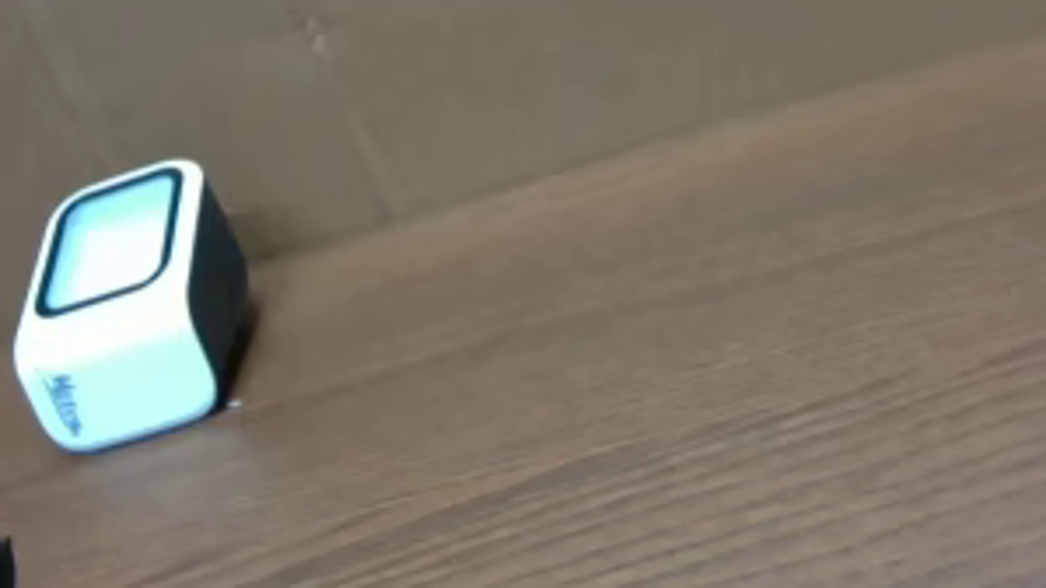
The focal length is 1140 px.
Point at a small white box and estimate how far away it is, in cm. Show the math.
Position in the image: (138, 295)
Edge pixels: (16, 344), (245, 268)
Size in the image = √((245 - 16)² + (344 - 268)²) = 241 px
Physical size ≈ 11.2 cm
Distance from the camera = focal length × physical size / size in the image = 1140 × 11.2 / 241 = 53.0 cm
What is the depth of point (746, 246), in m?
0.501
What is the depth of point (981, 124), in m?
0.528
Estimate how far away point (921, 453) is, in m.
0.356
